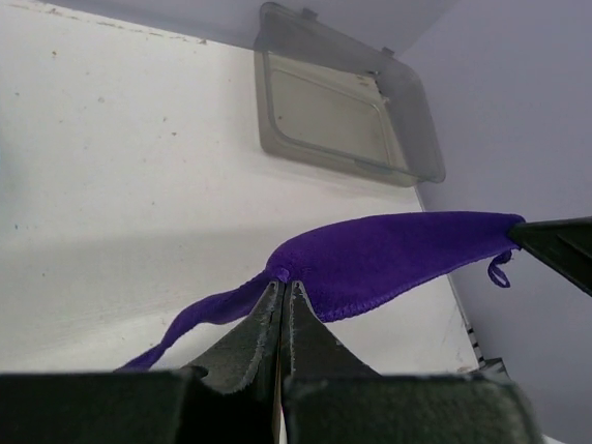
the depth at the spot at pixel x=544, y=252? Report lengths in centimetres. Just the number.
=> 31.9
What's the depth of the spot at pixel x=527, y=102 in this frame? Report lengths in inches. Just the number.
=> 29.7
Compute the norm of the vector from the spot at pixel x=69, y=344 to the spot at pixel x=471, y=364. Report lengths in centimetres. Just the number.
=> 70.2
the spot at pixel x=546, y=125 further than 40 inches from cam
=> no
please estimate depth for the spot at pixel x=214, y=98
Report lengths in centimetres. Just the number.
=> 69.1
